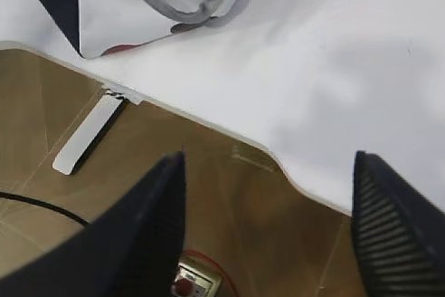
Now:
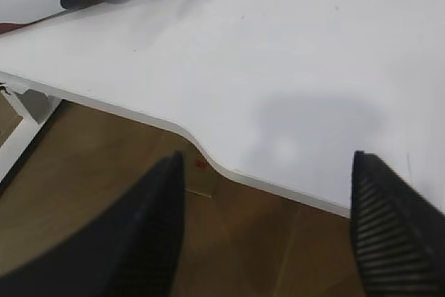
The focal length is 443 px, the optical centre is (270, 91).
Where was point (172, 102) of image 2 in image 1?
[258, 125]
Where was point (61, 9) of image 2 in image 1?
[170, 33]
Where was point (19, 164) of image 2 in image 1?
[107, 125]
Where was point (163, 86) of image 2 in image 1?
[251, 110]
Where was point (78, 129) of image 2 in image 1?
hidden
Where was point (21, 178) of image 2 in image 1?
[109, 138]
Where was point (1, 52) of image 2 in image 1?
[122, 68]
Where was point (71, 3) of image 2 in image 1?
[179, 29]
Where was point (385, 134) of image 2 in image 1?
out of view
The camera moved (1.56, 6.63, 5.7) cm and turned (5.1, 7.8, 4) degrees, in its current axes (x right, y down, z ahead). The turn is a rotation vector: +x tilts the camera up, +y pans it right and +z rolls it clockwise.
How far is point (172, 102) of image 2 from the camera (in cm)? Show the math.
Same point in image 1: (258, 125)
Lens distortion: small
With the camera's turn undone = (258, 125) rotated by (-5.1, -7.8, -4) degrees = (200, 169)
Disparity in y = 169 - 102 = 67 px
Pixels from centre = 169 - 91 = 78 px
Depth = (focal length × move down - pixels from centre × move ahead) / disparity = (443 × 6.63 - 78 × 5.7) / 67 = (2937.09 - 444.6) / 67 = 2492.49 / 67 = 37.2 cm
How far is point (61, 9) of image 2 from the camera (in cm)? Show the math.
Same point in image 1: (170, 33)
Lens distortion: small
With the camera's turn undone = (170, 33) rotated by (-5.1, -7.8, -4) degrees = (103, 81)
Disparity in y = 81 - 9 = 72 px
Pixels from centre = 81 - 91 = -10 px
Depth = (focal length × move down - pixels from centre × move ahead) / disparity = (443 × 6.63 - (-10) × 5.7) / 72 = (2937.09 - (-57)) / 72 = 2994.09 / 72 = 41.6 cm
